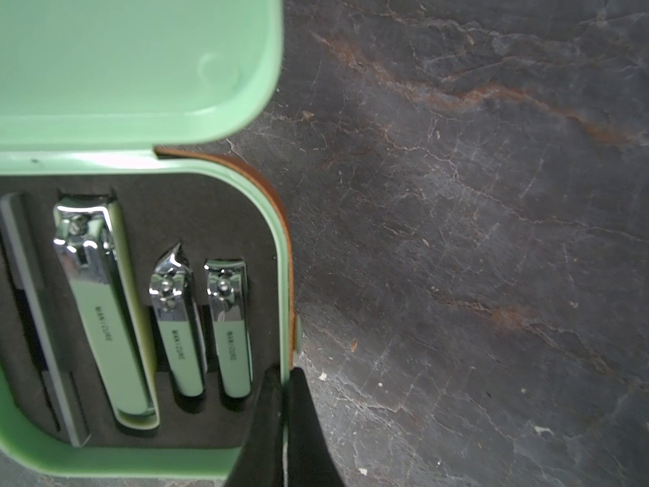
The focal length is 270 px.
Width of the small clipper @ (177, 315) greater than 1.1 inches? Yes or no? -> No
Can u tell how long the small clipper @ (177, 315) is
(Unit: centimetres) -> 5.1 centimetres
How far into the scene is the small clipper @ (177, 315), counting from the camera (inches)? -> 3.5 inches
